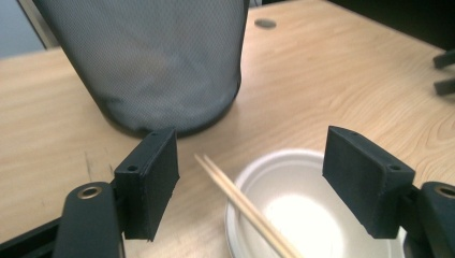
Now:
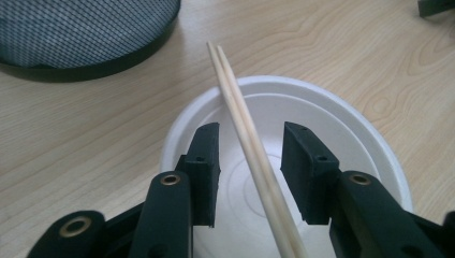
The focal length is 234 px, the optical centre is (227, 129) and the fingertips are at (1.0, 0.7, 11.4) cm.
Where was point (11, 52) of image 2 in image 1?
[129, 119]
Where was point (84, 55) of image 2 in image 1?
[173, 124]
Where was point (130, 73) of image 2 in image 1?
[202, 136]
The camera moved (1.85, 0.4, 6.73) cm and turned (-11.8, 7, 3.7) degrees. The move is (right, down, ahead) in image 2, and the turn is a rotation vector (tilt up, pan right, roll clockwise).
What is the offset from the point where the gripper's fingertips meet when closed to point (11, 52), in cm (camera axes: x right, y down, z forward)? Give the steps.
In image 1: (129, 119)
Lens distortion: small
With the camera's turn undone = (129, 119) rotated by (11.8, -7, -3.7) degrees = (88, 75)
Parallax in x = 88 - 11 = 77 px
Pixels from centre = 88 - 227 = -139 px
Depth = (focal length * move right - pixels from centre * move ahead) / parallax = (234 * 1.85 - (-139) * 6.73) / 77 = (432.9 - (-935.47)) / 77 = 1368.37 / 77 = 17.8 cm
Right of the camera: about -16.7 cm
Down from the camera: about -5.9 cm
Offset = (right, down, depth) - fingertips = (-16.7, -5.9, 17.8) - (1.0, 0.7, 11.4) = (-17.7, -6.6, 6.4) cm
Between the fingers? no
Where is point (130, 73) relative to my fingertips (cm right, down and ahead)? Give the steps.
In image 1: (202, 136)
Lens distortion: small
With the camera's turn undone = (202, 136) rotated by (11.8, -7, -3.7) degrees = (171, 90)
Parallax in x = 171 - 130 = 41 px
Pixels from centre = 171 - 227 = -56 px
Depth = (focal length * move right - pixels from centre * move ahead) / parallax = (234 * 1.85 - (-56) * 6.73) / 41 = (432.9 - (-376.88)) / 41 = 809.78 / 41 = 19.8 cm
Right of the camera = (x - centre x) * depth / focal length = (130 - 227) * 19.8 / 234 = -8.2 cm
Down from the camera = (y - centre y) * depth / focal length = (73 - 129) * 19.8 / 234 = -4.7 cm
Offset = (right, down, depth) - fingertips = (-8.2, -4.7, 19.8) - (1.0, 0.7, 11.4) = (-9.2, -5.4, 8.4) cm
Between the fingers? no
